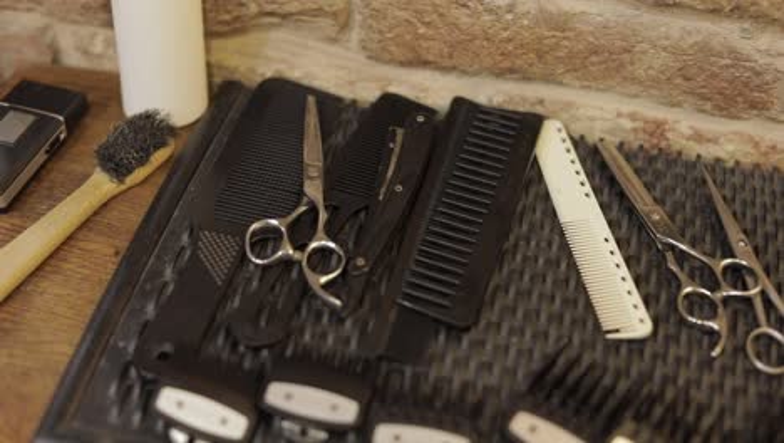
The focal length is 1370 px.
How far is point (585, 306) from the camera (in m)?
0.922
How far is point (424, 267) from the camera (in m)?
0.929
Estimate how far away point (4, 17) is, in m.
1.098
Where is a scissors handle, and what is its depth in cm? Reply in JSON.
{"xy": [701, 294], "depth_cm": 92.6}
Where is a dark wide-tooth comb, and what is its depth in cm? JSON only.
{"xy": [466, 210], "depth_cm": 96.7}
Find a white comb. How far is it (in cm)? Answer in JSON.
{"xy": [590, 239], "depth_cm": 96.2}
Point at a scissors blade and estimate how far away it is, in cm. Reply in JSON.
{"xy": [640, 198], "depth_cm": 98.1}
